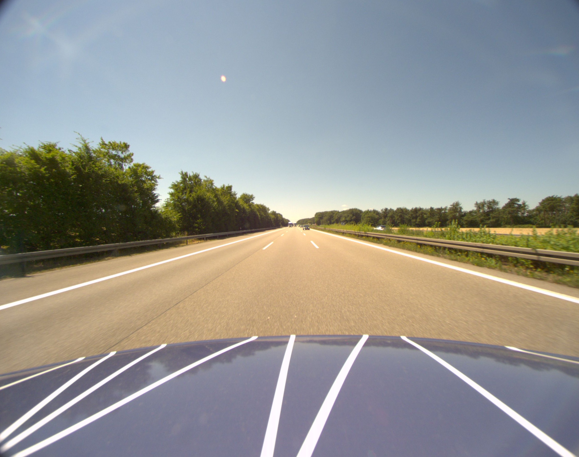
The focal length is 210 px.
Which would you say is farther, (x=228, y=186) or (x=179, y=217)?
(x=228, y=186)

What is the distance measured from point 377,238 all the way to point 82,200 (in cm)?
2055

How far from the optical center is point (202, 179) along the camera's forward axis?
29035mm

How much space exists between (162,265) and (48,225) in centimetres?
647

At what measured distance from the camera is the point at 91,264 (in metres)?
10.4

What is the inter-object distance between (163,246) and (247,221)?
99.0ft

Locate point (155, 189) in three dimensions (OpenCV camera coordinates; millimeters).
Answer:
(-11400, -3290, 18554)

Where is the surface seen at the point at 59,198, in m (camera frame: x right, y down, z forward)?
(-11.80, -1.54, 11.28)

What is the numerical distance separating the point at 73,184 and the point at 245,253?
10.5 metres

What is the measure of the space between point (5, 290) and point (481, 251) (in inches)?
597

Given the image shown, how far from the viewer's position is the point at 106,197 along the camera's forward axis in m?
14.4

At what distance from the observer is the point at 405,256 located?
33.0 feet

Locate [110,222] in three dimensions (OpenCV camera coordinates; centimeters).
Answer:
(-1174, -39, 1432)

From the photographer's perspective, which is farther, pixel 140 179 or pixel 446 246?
pixel 140 179

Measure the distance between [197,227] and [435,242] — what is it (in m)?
24.1

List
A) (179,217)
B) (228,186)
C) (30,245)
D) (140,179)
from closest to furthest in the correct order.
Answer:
(30,245), (140,179), (179,217), (228,186)

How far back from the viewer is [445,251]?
31.3 ft

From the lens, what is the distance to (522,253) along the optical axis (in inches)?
234

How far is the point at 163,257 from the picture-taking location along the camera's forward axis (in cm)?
1253

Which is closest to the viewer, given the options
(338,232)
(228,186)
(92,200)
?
(92,200)

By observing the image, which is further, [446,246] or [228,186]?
[228,186]

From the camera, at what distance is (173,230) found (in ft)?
72.0

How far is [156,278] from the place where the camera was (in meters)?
7.20
